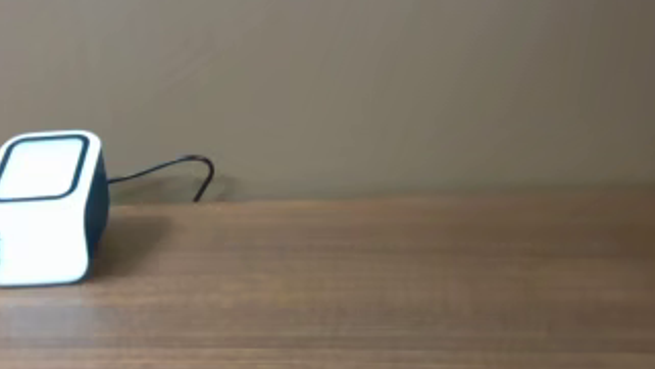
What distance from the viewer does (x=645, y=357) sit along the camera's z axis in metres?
0.404

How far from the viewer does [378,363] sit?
405mm

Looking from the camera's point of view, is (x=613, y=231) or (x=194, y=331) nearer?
(x=194, y=331)

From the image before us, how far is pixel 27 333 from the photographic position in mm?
443

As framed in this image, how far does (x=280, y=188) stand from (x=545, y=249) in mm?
250

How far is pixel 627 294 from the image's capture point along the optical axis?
46.9 cm

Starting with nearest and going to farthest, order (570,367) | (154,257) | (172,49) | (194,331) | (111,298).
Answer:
1. (570,367)
2. (194,331)
3. (111,298)
4. (154,257)
5. (172,49)

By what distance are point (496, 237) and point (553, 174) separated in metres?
0.125

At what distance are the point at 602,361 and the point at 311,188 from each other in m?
0.319

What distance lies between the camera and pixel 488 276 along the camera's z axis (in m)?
0.496

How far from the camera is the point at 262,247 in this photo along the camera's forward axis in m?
0.548

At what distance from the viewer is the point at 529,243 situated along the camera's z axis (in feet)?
1.777

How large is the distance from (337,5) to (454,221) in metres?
0.211

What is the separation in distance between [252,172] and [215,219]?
0.210 feet

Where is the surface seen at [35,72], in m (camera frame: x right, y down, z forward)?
(-0.271, -0.104, 0.602)

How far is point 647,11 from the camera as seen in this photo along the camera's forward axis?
579 mm

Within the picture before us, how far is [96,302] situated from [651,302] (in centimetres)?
39.1

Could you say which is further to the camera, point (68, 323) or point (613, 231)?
point (613, 231)

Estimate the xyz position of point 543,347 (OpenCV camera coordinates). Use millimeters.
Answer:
(134, 102, 417)

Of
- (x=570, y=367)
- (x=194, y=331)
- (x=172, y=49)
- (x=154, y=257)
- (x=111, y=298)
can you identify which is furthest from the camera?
(x=172, y=49)

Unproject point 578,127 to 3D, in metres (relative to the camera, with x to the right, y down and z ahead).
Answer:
(0.226, -0.051, 0.619)

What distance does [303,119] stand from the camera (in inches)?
24.31

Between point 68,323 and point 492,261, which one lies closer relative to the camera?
point 68,323
